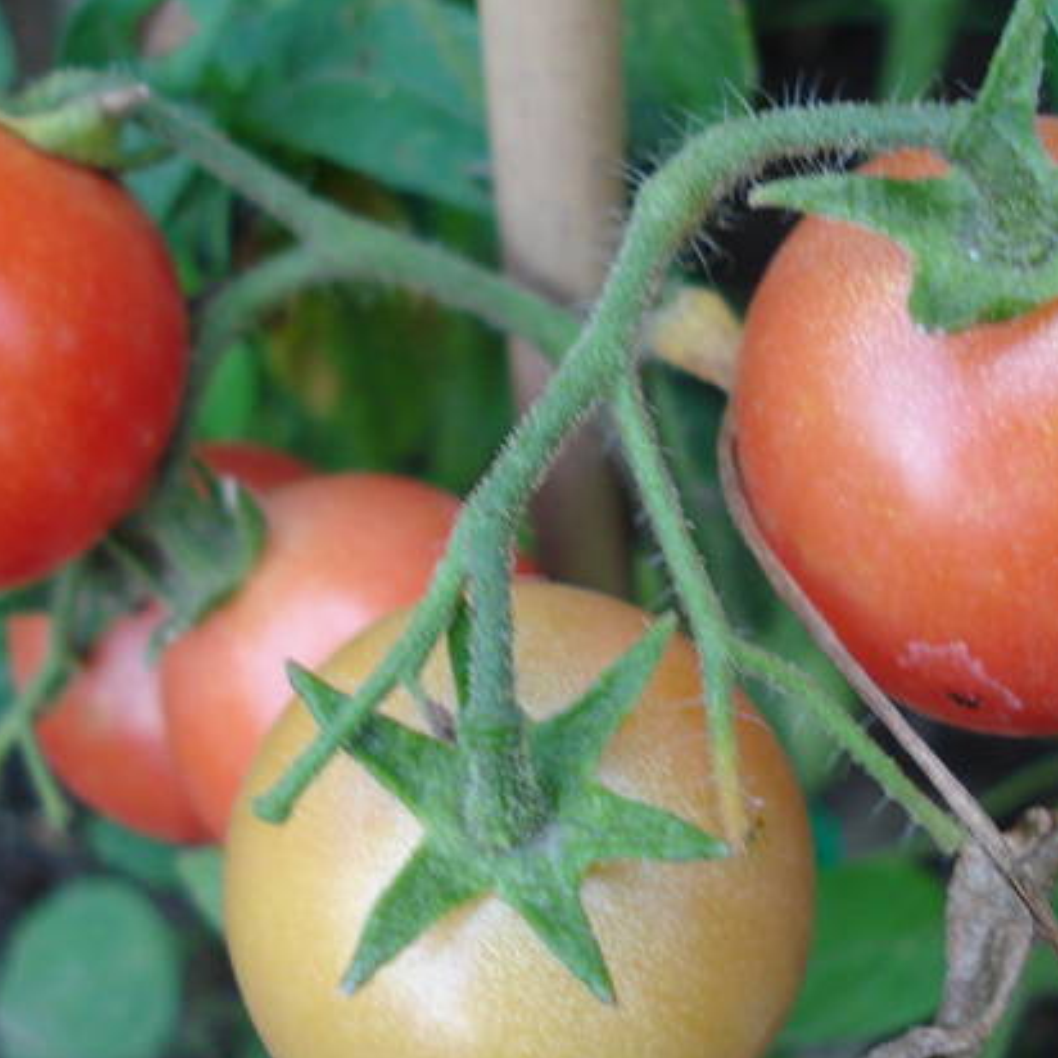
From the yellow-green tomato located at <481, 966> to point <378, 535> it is 0.058 m.
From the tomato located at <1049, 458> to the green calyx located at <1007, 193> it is 0.018 m.
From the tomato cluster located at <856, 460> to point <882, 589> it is 0.009 m.
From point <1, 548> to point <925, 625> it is 0.075 m.
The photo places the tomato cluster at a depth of 0.193 m.
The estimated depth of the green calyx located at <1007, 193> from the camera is 0.187 m.
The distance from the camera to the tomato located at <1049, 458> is 0.188 m.
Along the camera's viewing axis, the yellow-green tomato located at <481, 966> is 0.193 m out.
